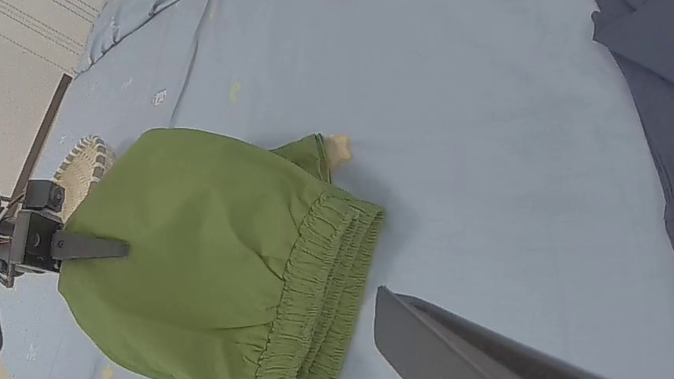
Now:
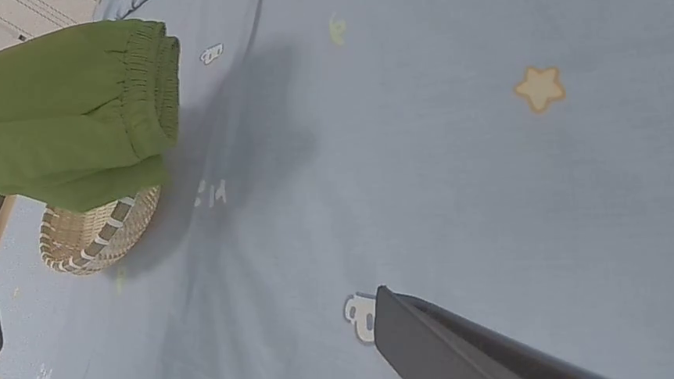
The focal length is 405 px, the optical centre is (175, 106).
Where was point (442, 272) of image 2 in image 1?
hidden
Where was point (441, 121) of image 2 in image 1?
hidden
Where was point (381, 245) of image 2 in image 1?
hidden
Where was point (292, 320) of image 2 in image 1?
hidden
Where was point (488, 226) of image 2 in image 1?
hidden
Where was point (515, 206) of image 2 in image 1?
hidden
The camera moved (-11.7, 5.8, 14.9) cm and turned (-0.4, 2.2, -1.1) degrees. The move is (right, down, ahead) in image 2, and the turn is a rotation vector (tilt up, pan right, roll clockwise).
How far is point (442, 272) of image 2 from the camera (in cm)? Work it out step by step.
In image 1: hidden, so can't triangulate
Depth ≈ 22.8 cm
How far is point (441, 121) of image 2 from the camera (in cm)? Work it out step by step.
In image 1: hidden, so can't triangulate
Depth ≈ 27.9 cm
